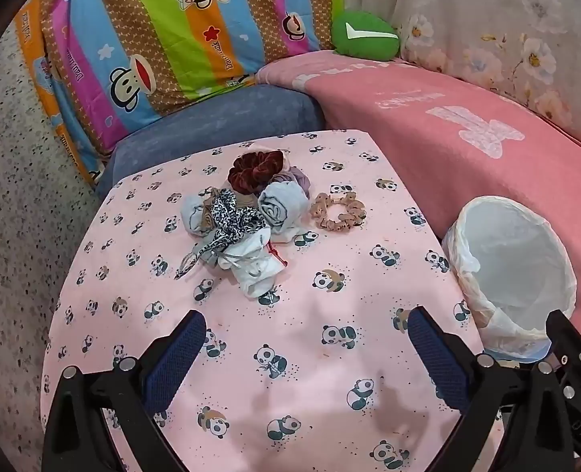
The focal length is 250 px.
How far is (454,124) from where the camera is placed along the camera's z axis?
16.31 inches

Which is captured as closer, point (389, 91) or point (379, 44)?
point (389, 91)

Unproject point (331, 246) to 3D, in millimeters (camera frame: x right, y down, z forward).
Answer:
(52, 13, 308)

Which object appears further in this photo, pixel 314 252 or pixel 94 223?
pixel 94 223

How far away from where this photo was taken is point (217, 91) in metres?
0.901

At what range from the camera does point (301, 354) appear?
22.7 cm

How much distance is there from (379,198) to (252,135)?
0.504 m

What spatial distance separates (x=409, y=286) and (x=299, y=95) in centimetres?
74.2

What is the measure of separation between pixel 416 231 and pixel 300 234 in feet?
0.521

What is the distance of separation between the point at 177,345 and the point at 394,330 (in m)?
0.215

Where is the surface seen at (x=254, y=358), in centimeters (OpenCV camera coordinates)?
(-3.9, 12.4, 22.9)

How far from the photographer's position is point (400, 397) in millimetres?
179

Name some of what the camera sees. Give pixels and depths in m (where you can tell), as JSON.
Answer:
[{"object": "striped monkey-print pillow", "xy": [161, 41]}, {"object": "beige scrunchie", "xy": [339, 212], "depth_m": 0.342}, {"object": "rolled pale blue cloth", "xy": [280, 209], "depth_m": 0.275}, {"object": "green cushion", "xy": [364, 35], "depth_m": 0.869}, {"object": "leopard-print band", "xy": [231, 221]}, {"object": "dark red scrunchie", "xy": [256, 169], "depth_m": 0.313}]

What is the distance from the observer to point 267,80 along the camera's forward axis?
0.909 meters

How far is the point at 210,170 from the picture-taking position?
1.535 feet

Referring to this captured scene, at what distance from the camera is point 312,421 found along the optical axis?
0.590 ft

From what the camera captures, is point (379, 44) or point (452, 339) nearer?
point (452, 339)

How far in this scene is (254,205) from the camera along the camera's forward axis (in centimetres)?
33.1
